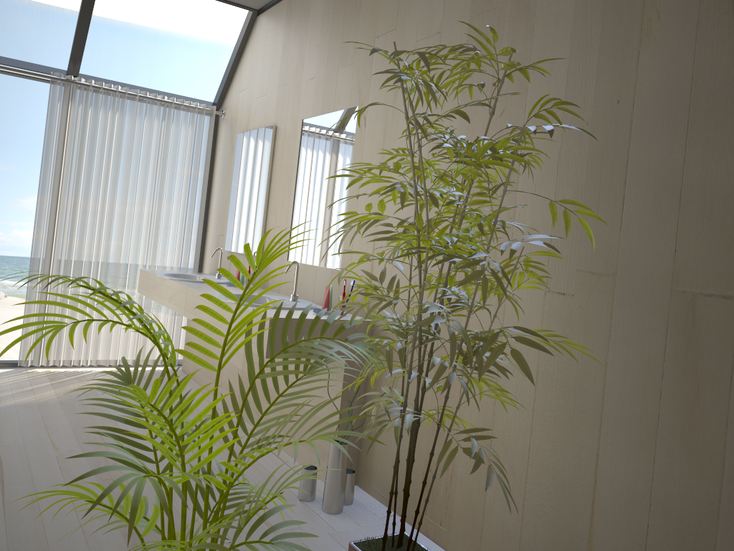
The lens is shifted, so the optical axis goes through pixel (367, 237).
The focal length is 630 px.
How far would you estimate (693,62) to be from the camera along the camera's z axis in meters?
1.77

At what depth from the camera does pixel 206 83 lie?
14745 mm

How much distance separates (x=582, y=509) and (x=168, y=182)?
3.93 meters

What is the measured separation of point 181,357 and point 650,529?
13.1 ft

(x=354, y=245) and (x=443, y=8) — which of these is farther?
(x=354, y=245)

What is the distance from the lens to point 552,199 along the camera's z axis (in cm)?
215

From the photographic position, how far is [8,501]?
2.44 metres

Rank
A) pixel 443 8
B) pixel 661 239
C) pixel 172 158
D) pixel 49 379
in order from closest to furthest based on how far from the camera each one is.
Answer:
1. pixel 661 239
2. pixel 443 8
3. pixel 49 379
4. pixel 172 158

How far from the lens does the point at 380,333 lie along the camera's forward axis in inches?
116

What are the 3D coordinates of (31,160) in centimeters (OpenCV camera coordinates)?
(-714, -164, 1352)

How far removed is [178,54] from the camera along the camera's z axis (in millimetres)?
14546

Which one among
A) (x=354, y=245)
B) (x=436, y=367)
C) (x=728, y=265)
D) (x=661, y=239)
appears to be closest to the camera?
(x=728, y=265)

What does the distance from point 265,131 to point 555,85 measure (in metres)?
2.48

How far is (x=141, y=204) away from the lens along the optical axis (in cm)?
481

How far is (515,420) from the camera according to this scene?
219cm

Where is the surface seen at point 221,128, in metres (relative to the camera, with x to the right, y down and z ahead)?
(-1.18, -0.88, 5.13)

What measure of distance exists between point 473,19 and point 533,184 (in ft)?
2.65

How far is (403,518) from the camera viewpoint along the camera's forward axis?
180 cm

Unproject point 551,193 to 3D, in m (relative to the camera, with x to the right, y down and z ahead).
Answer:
(0.63, -0.15, 2.15)

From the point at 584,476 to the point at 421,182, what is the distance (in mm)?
1026

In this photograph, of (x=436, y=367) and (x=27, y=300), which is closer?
(x=436, y=367)

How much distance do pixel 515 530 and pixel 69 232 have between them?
3.75 meters

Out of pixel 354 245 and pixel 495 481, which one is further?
pixel 354 245
